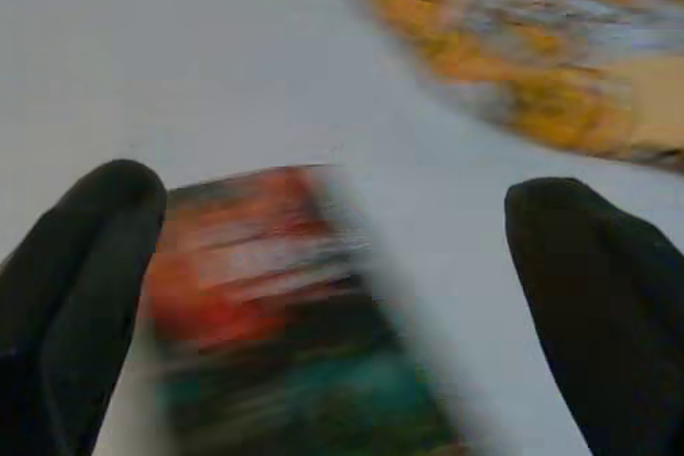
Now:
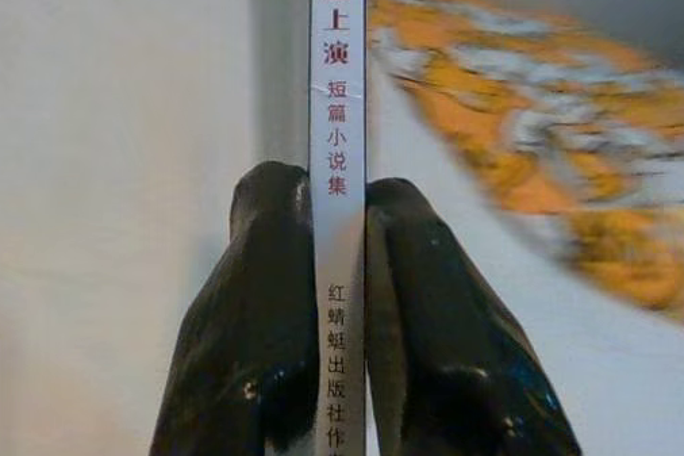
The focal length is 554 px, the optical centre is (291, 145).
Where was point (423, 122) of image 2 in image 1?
[375, 21]
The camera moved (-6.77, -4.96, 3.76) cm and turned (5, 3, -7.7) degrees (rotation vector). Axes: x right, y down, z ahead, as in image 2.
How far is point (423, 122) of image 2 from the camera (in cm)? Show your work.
Same point in image 1: (375, 21)
Lens distortion: small
Corrected for the turn = (375, 21) rotated by (-5, -3, 7.7) degrees = (357, 82)
Shift in x = 357 - 423 = -66 px
Pixels from centre = 357 - 291 = 66 px
Depth = (focal length * move right - pixels from centre * move ahead) / shift = (554 * (-6.77) - 66 * 3.76) / (-66) = (-3750.58 - 248.16) / (-66) = -3998.74 / (-66) = 60.6 cm
